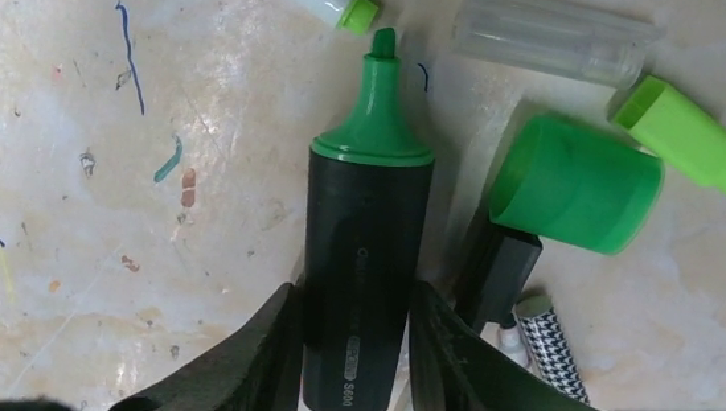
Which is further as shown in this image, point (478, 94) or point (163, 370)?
point (163, 370)

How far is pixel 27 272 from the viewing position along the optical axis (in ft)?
0.497

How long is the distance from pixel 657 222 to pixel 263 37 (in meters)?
0.105

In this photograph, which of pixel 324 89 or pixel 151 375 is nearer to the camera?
pixel 324 89

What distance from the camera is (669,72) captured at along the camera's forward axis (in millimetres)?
127

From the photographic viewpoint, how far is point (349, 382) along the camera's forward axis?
0.462ft

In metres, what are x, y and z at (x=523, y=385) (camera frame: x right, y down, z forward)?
(0.023, 0.026, 0.082)

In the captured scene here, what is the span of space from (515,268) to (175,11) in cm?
9.6

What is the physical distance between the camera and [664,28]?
0.124 m

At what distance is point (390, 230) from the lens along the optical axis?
4.97 inches

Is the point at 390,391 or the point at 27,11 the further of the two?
the point at 390,391

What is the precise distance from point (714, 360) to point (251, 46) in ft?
0.486

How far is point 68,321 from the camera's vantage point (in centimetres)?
15.7

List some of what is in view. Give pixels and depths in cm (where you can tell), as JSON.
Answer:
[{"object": "black marker", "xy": [368, 237], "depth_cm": 12.6}, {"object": "green cap", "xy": [577, 185], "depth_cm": 12.4}, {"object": "clear cap", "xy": [553, 32]}]

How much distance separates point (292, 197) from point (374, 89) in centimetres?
3.7

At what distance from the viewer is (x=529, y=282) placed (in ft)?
0.486

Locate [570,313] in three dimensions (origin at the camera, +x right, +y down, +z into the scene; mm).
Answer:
(56, 29, 151)

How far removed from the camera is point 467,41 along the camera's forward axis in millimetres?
125
